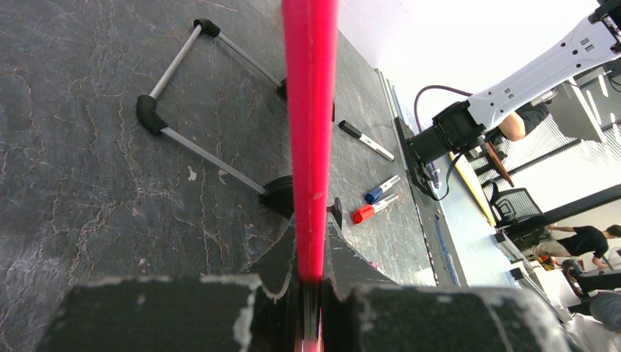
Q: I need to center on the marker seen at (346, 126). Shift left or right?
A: Right
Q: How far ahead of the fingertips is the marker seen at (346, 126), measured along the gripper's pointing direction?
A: 25 centimeters
